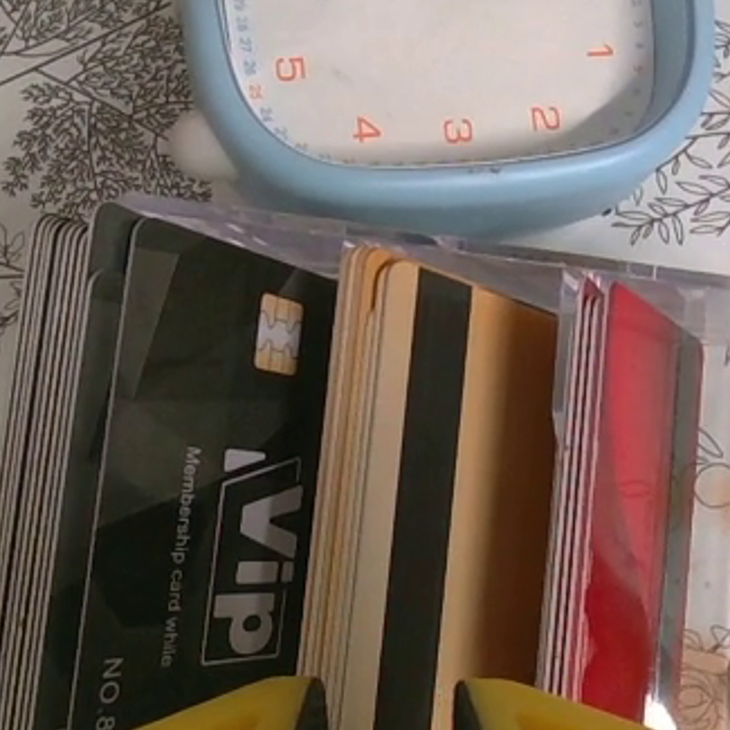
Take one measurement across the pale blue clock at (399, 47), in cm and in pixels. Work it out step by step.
Real size ≈ 8.8 cm
Opposite edges: (187, 47), (710, 47)
Size in the image = 710 − 187 = 523 px
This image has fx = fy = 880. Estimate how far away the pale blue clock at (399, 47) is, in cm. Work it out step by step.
Distance from the camera = focal length × real size / size in the image = 880 × 8.8 / 523 = 14.8 cm
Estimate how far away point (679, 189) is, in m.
0.183
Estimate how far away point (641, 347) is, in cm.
13.8
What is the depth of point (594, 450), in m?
0.126
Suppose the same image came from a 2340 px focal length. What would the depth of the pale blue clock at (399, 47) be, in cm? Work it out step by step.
Distance from the camera = focal length × real size / size in the image = 2340 × 8.8 / 523 = 39.4 cm
